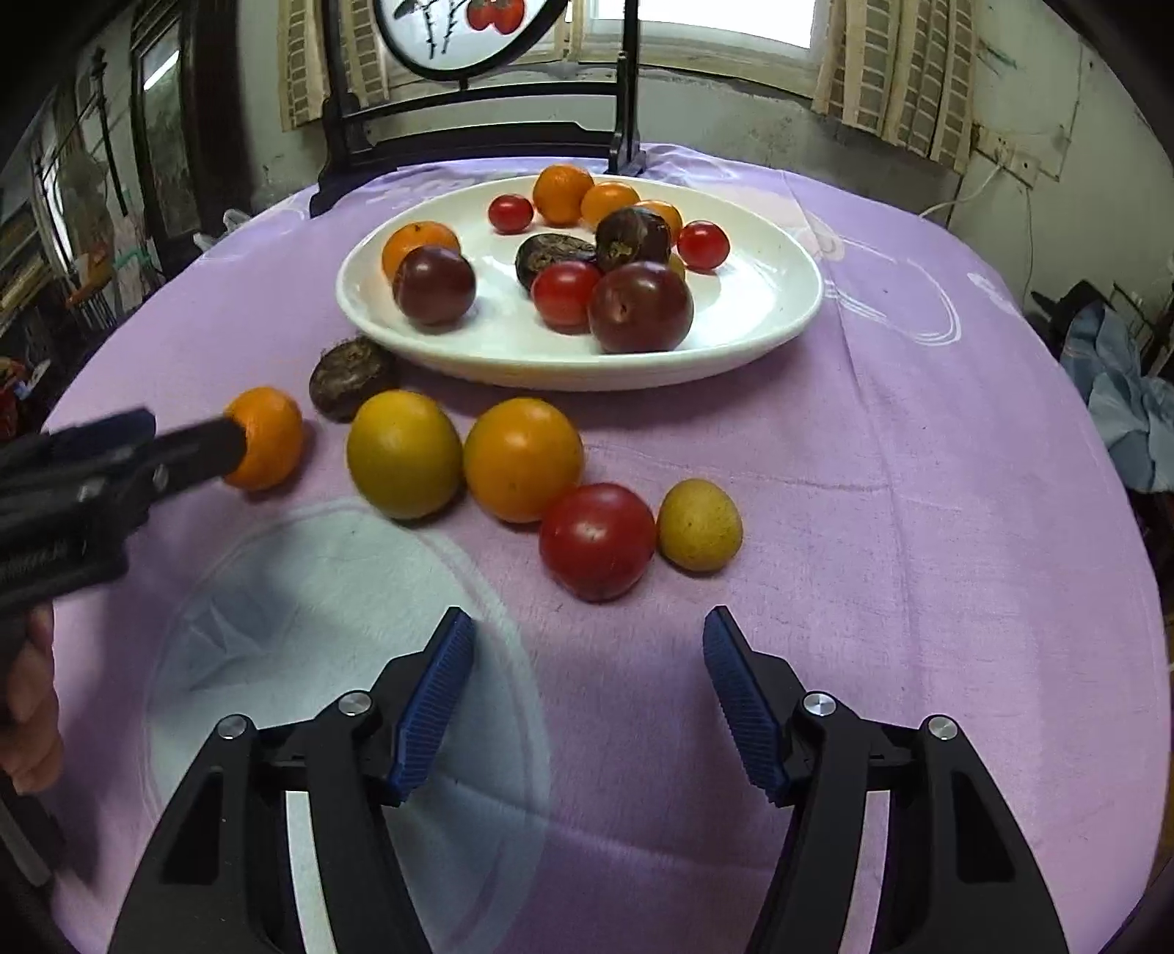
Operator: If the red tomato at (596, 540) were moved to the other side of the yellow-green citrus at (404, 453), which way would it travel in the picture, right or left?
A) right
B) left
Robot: B
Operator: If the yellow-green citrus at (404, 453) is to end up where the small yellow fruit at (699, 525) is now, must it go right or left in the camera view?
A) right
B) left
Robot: A
